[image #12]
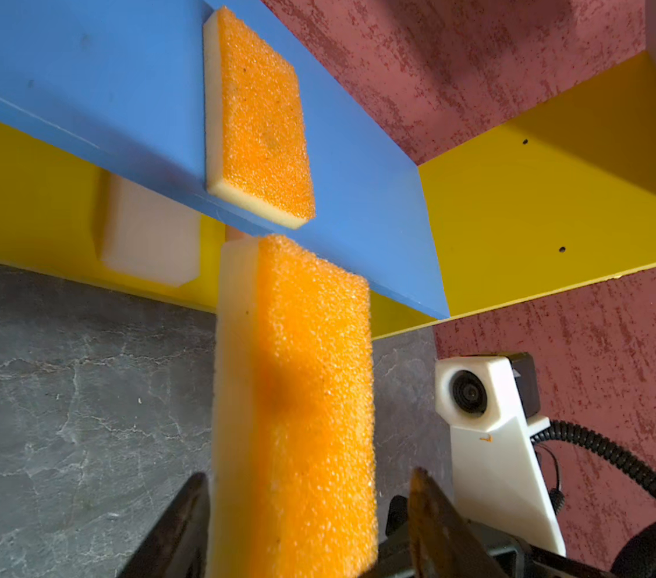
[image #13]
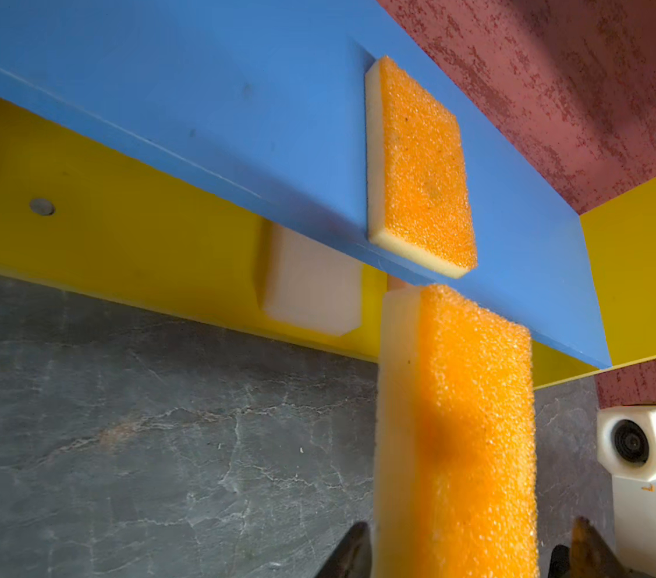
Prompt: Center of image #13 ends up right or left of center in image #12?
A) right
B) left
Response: B

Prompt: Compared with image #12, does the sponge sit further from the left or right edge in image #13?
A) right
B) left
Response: B

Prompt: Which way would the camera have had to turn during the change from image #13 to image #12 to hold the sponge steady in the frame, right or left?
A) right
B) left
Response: B

